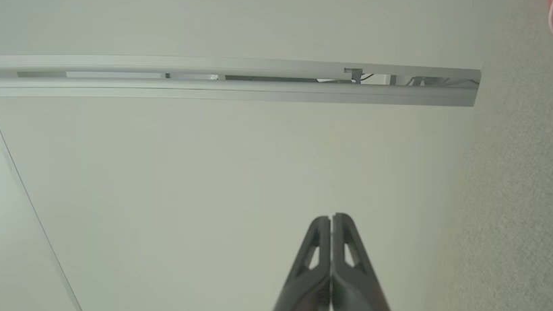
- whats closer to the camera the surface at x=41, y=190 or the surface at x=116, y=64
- The surface at x=116, y=64.
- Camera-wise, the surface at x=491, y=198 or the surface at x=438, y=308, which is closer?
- The surface at x=491, y=198.
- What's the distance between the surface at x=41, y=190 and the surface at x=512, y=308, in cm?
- ~98.4 cm.
